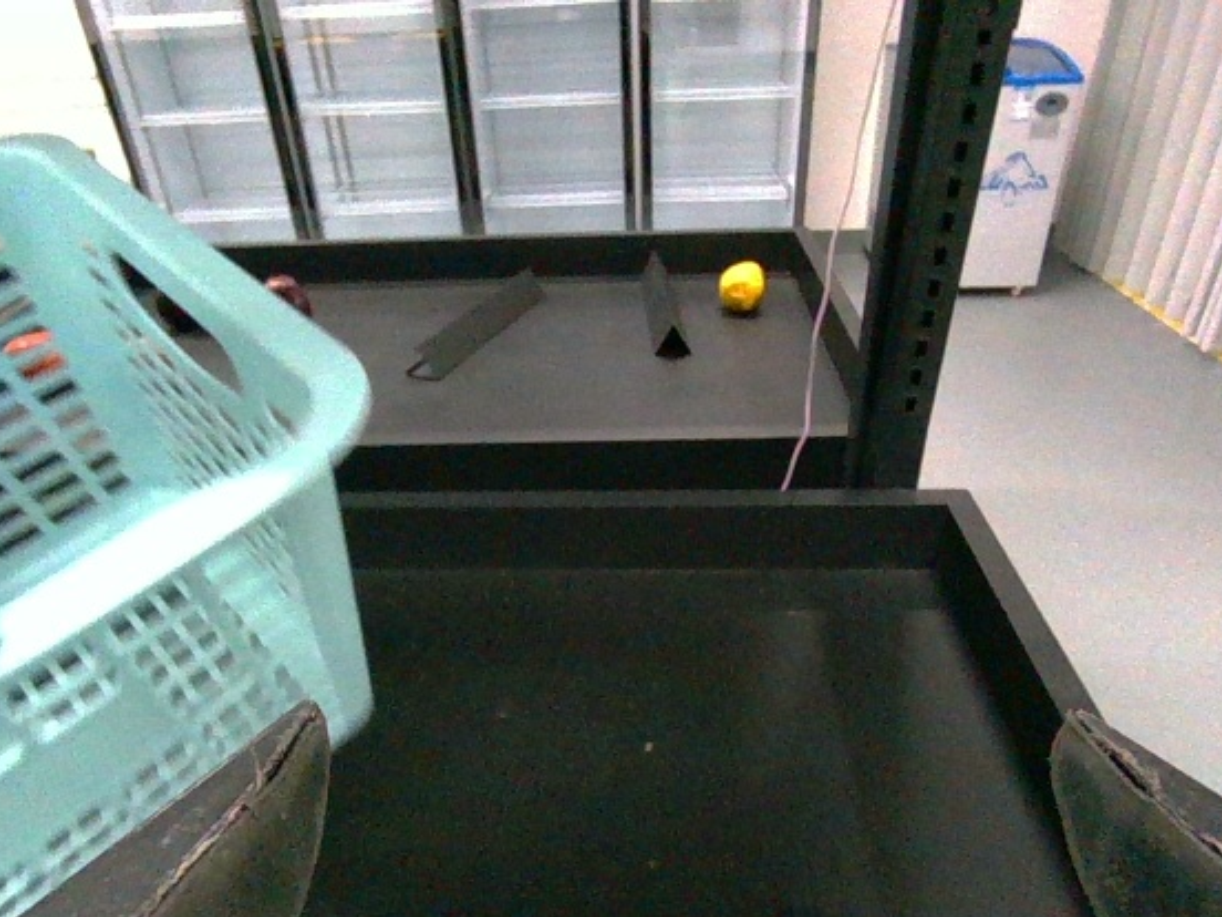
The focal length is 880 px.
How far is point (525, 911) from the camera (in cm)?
52.7
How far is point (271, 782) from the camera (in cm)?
8.3
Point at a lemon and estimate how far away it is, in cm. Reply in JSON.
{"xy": [742, 282], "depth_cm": 131.2}
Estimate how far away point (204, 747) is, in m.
0.373
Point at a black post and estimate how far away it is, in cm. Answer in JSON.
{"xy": [955, 43], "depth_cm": 58.9}
